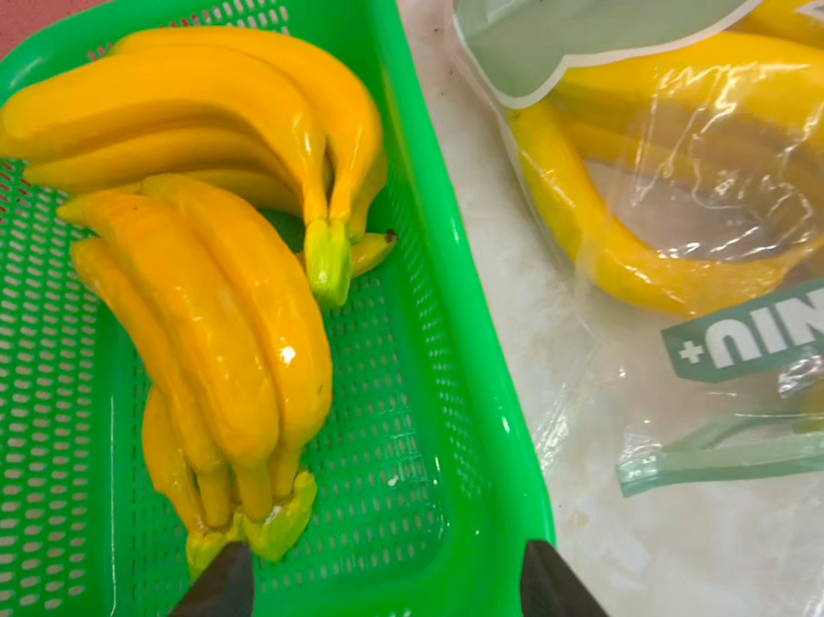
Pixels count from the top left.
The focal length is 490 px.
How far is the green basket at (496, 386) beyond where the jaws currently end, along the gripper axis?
around 8.1 centimetres

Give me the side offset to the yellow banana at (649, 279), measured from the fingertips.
right: 12.4 centimetres

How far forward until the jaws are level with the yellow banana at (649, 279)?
around 15.1 centimetres

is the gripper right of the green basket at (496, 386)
no

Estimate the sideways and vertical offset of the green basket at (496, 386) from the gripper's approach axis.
right: 3.7 centimetres, then down: 2.3 centimetres

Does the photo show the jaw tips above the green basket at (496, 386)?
no

